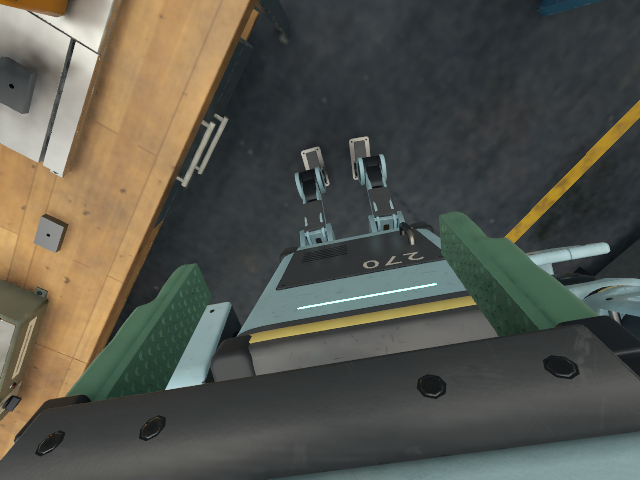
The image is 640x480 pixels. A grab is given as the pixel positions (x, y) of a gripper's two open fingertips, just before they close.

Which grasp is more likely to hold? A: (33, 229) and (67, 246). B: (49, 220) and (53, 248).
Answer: A

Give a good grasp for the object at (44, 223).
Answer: [[35, 226], [67, 242]]

